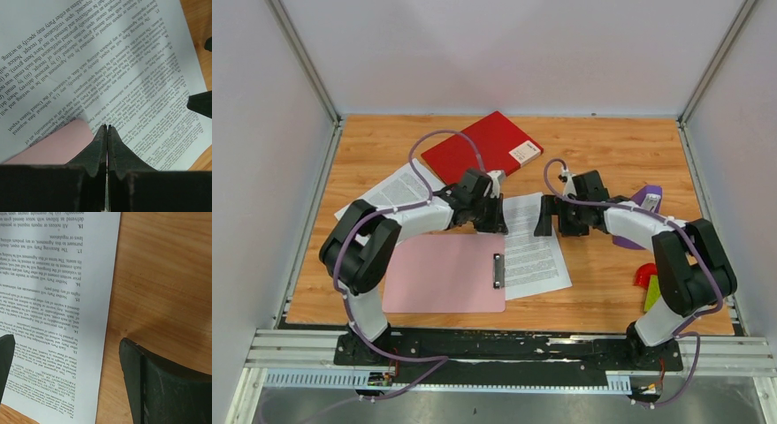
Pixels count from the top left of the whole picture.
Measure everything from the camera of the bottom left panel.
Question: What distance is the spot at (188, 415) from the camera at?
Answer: Around 6.7 centimeters

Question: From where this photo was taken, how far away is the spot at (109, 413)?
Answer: Around 18.9 centimeters

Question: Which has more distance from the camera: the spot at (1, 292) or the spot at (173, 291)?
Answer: The spot at (1, 292)

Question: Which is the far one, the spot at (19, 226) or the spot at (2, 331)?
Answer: The spot at (2, 331)

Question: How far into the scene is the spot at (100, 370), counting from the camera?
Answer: Around 17.4 centimeters

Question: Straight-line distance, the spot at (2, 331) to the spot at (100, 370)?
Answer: Around 11.8 centimeters

